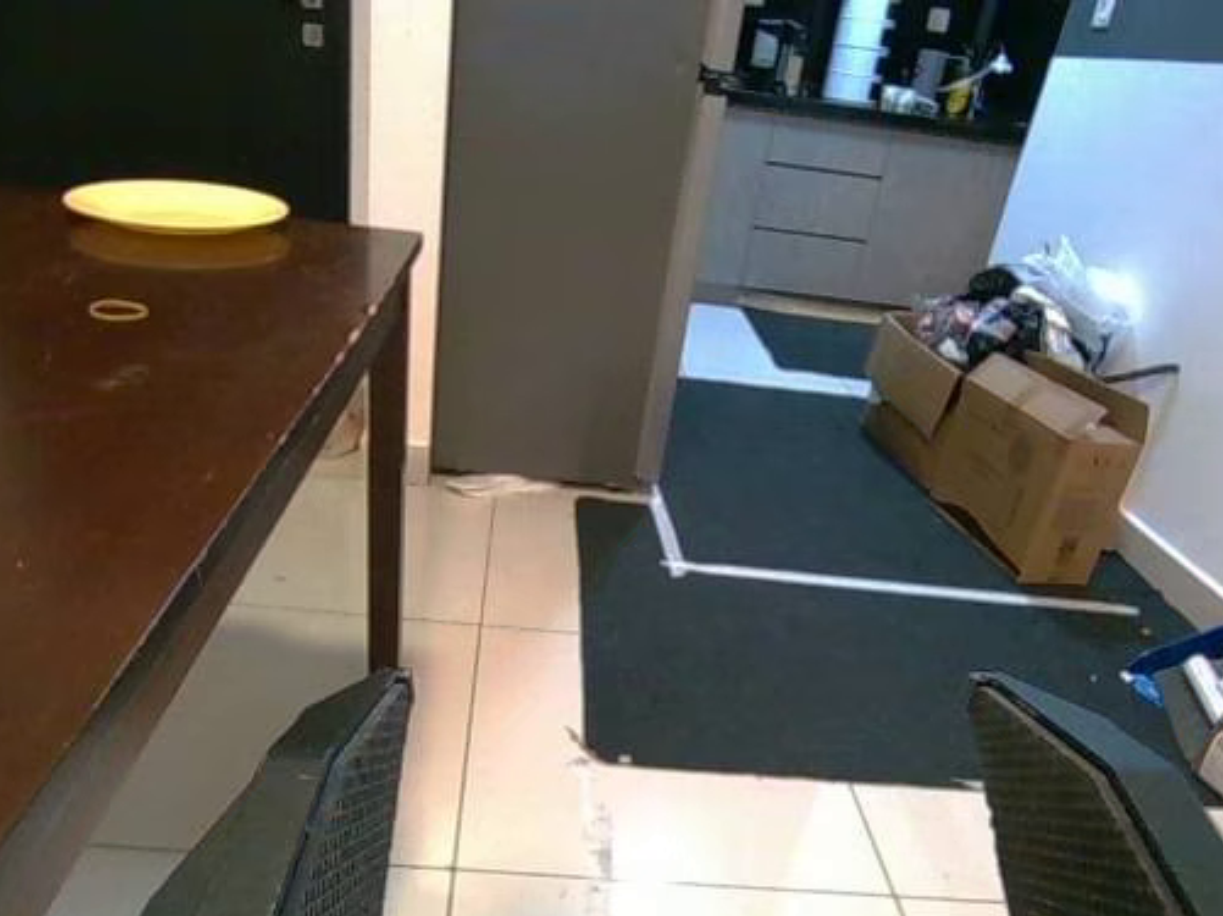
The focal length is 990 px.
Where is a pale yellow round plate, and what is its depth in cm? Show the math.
Pixel: (152, 206)
Edges: (67, 206), (286, 206)
Size in pixels = 286 - 67 = 219 px
Actual size: about 21.1 cm
Distance = focal length * actual size / size in pixels = 990 * 21.1 / 219 = 95.4 cm
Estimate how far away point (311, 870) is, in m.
0.08
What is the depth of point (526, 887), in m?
1.11
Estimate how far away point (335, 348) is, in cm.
70.4
